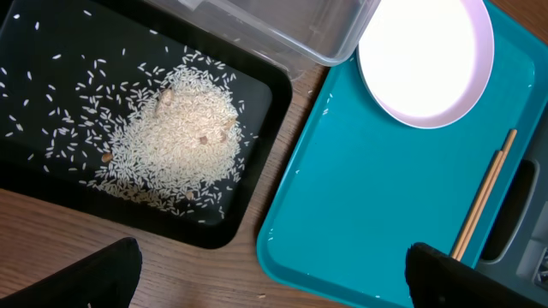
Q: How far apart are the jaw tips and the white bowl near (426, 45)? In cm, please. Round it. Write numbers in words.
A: Thirty-six centimetres
